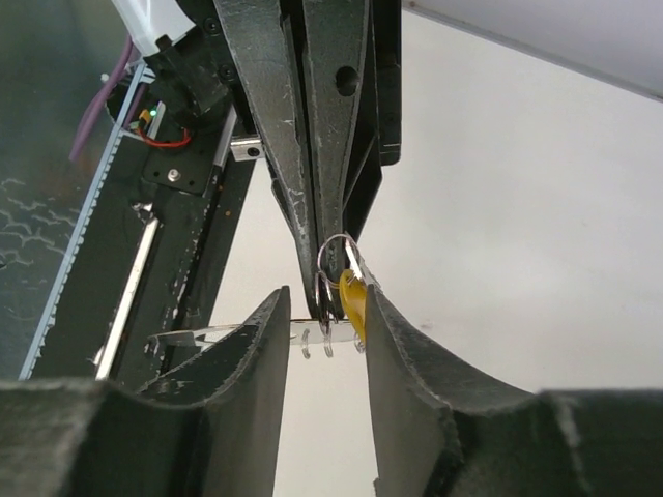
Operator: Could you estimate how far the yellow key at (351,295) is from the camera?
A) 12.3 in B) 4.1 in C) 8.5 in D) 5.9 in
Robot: D
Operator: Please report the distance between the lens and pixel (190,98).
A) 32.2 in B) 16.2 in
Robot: B
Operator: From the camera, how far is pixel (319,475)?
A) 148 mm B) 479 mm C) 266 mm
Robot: B
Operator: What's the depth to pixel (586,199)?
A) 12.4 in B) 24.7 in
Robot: B
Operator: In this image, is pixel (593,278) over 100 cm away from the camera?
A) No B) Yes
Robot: A
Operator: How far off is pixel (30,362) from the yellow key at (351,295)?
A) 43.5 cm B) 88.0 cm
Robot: A
